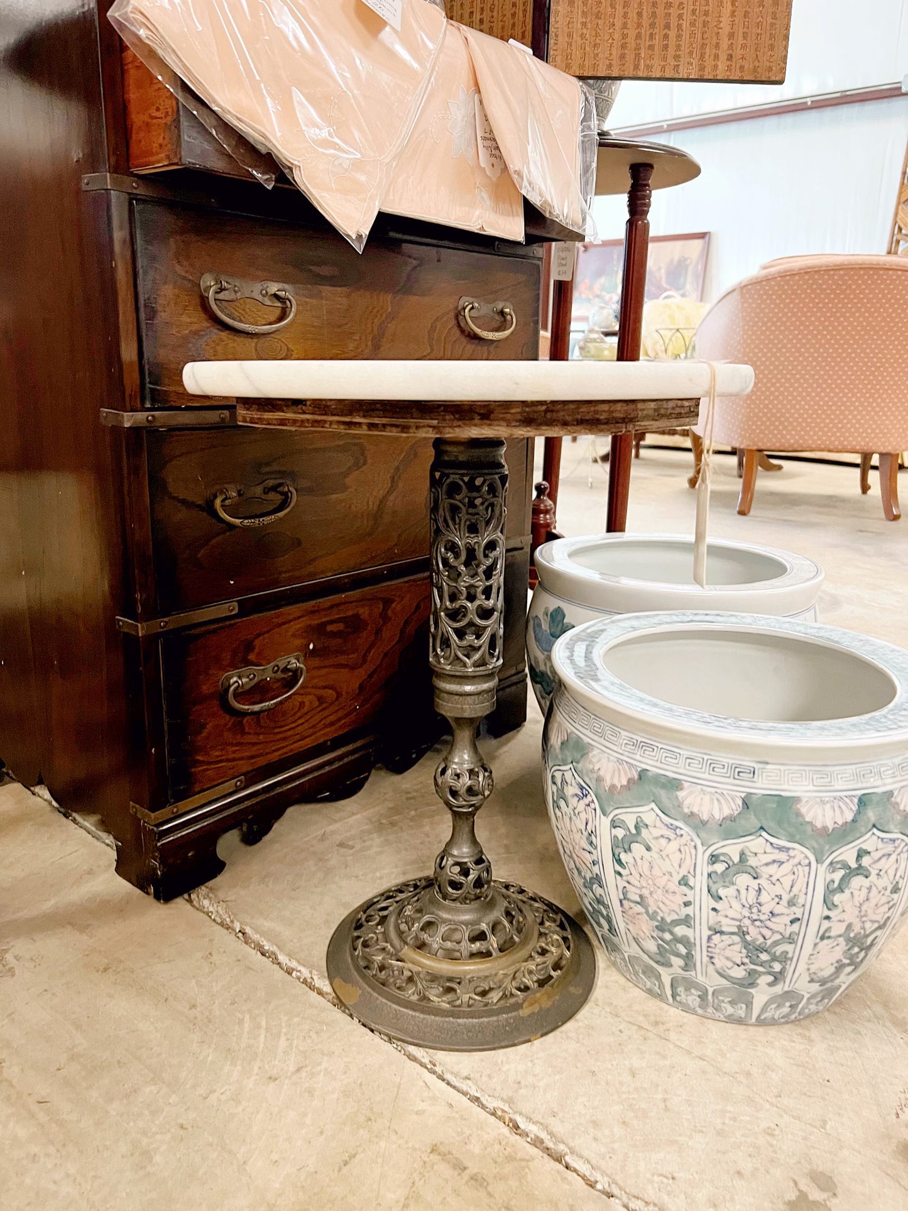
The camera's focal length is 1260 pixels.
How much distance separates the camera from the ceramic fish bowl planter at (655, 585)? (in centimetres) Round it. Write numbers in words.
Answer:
One hundred thirty-two centimetres.
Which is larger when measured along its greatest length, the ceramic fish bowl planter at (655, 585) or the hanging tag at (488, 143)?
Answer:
The ceramic fish bowl planter.
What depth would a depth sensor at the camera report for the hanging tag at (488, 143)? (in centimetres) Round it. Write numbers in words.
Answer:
One hundred twenty-one centimetres.
